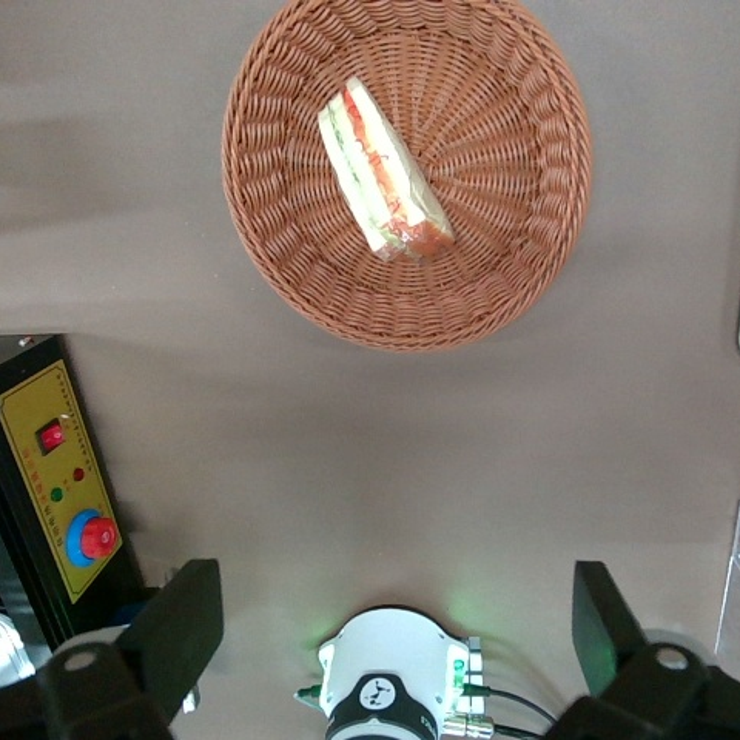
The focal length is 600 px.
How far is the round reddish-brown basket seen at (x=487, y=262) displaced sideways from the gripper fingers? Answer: 5.1 cm right
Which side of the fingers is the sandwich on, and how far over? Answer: 3.2 cm left
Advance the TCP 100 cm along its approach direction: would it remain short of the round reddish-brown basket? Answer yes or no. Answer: no
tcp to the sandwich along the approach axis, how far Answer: approx. 29.6 cm
